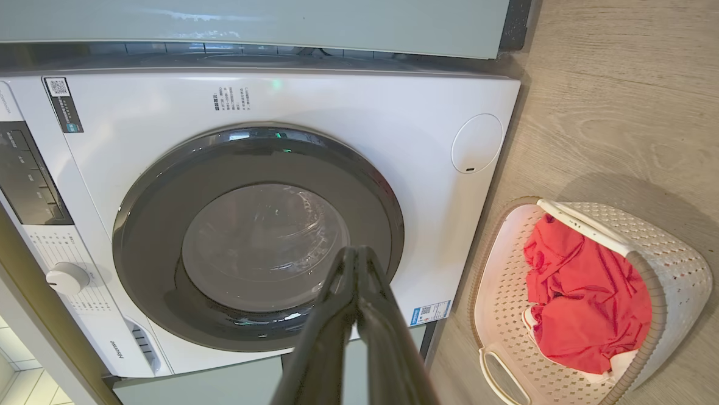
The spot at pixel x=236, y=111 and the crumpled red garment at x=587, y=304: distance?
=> 53.8 centimetres
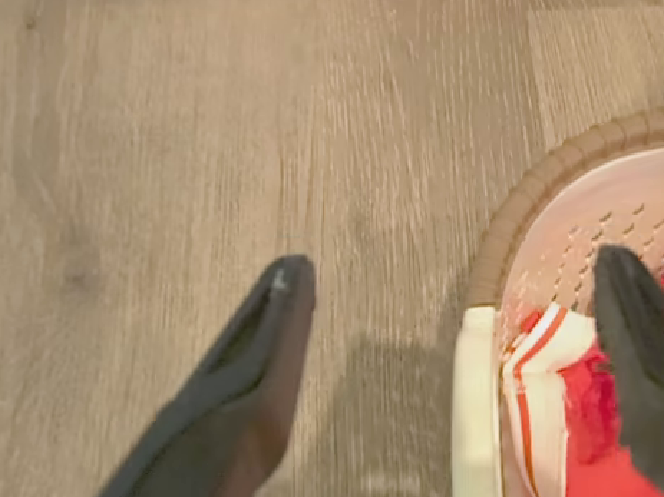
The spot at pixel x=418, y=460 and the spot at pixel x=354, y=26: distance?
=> 23.6 centimetres
